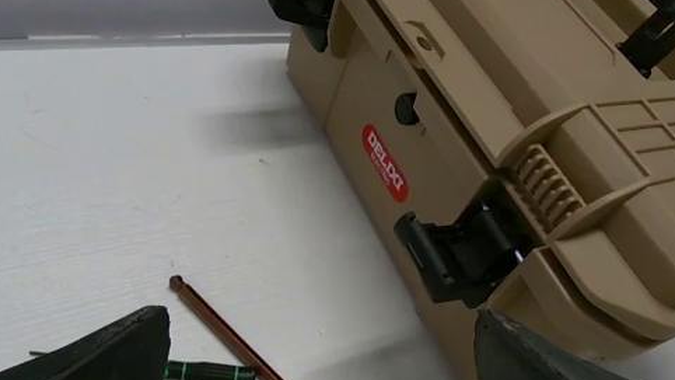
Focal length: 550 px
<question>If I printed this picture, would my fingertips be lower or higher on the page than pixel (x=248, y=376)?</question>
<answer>higher</answer>
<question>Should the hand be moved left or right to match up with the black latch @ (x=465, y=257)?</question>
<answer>right</answer>
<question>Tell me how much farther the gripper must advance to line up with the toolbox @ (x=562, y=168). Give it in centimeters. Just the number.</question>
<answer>14.4</answer>
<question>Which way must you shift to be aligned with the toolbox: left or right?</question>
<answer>right</answer>
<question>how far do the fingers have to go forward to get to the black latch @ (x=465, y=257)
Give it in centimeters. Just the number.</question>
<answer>12.2</answer>
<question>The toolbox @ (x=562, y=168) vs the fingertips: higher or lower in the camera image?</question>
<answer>higher</answer>
